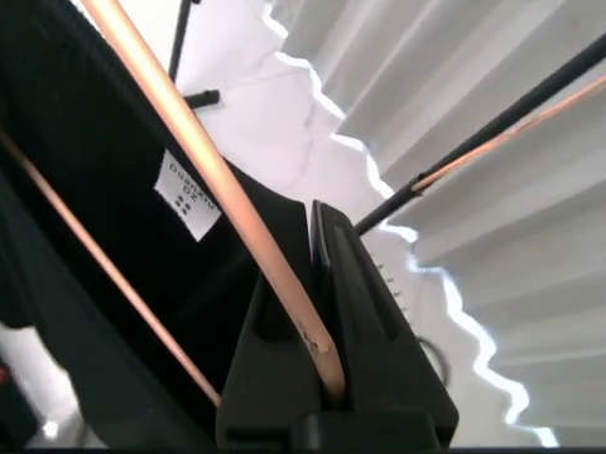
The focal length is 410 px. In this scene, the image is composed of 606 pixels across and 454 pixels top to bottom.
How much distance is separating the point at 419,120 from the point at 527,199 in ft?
1.445

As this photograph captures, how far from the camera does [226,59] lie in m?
1.542

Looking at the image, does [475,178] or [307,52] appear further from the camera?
[307,52]

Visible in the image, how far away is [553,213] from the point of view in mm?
1148

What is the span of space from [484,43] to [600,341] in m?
0.890

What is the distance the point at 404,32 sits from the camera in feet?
4.370

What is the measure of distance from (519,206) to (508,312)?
0.416 m

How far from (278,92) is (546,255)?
1061 millimetres

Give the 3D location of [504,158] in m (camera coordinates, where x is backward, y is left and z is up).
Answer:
(-1.194, -0.567, 0.195)

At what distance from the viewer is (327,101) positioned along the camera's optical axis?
1663 mm

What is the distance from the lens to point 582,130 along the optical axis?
1.028m

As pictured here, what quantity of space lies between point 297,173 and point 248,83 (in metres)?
0.402

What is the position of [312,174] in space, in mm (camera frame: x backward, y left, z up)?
(-1500, -33, 190)

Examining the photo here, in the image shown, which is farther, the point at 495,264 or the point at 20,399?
the point at 495,264

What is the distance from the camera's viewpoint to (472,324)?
1.538 meters

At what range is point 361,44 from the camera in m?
1.481

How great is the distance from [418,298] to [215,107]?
99.3 cm

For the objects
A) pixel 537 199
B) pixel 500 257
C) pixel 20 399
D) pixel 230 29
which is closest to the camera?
pixel 20 399

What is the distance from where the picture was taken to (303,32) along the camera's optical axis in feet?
5.241

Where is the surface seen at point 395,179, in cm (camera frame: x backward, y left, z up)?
(-159.8, -35.3, 18.1)

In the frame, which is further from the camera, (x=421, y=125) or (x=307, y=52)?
(x=307, y=52)

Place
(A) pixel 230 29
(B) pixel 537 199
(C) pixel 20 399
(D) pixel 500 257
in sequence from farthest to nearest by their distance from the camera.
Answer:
(A) pixel 230 29, (D) pixel 500 257, (B) pixel 537 199, (C) pixel 20 399

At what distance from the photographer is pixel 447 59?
124.9cm
